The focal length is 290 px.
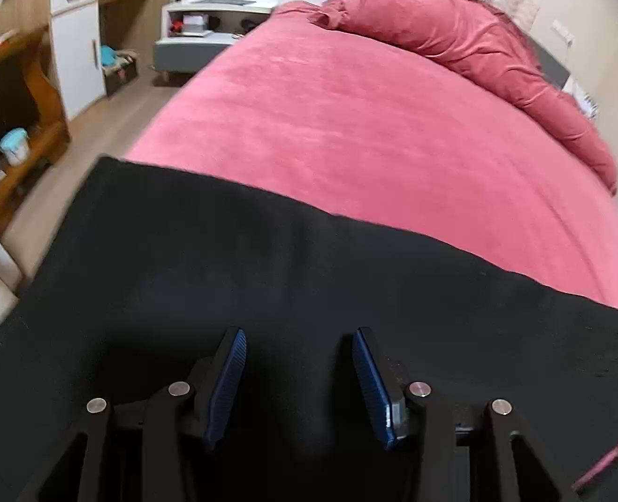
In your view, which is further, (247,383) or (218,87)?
(218,87)

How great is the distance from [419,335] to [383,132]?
0.717ft

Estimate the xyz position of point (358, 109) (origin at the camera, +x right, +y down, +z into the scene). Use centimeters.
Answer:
(5.8, -16.3, 29.9)

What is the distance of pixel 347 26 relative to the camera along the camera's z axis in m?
0.66

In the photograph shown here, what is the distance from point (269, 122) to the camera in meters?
0.24

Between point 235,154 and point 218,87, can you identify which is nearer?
point 235,154

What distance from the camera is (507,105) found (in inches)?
27.07

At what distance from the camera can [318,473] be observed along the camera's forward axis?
3.63 inches

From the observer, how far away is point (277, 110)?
10.39 inches

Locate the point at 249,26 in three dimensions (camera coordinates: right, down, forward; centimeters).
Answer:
(-29.5, -117.8, 114.4)

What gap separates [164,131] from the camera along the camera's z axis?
22.0cm

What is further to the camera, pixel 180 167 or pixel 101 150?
pixel 101 150

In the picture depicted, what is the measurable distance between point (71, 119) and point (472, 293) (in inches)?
55.83

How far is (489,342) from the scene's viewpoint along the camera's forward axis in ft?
0.47

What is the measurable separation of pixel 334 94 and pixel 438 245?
0.24 m

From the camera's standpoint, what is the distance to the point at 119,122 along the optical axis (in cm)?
99.8

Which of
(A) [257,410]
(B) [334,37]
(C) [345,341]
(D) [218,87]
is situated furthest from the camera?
(B) [334,37]

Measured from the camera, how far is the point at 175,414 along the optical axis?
59 mm

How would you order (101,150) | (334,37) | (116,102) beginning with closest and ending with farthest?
(334,37)
(101,150)
(116,102)

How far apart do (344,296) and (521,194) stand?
297 mm

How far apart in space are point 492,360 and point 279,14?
119.3 cm

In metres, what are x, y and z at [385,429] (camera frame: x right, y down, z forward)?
(0.020, 0.046, 0.062)

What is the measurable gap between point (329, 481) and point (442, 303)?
0.358 feet
